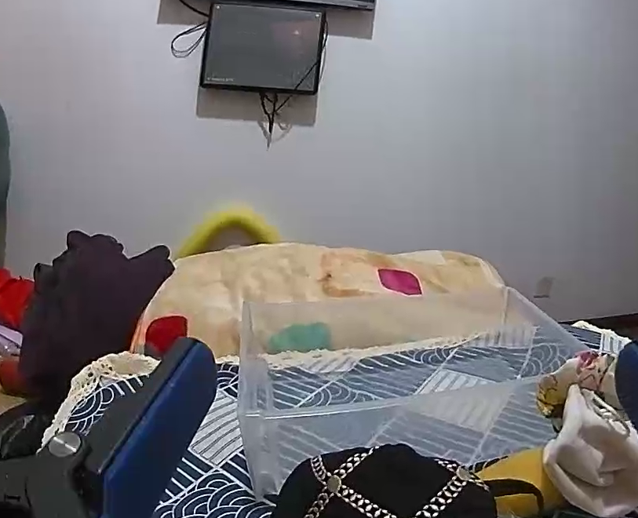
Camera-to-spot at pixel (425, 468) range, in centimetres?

22.7

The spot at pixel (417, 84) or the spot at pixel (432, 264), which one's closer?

spot at pixel (432, 264)

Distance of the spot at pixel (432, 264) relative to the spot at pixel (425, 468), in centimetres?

82.3

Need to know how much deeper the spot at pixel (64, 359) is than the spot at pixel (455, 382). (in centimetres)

26.4

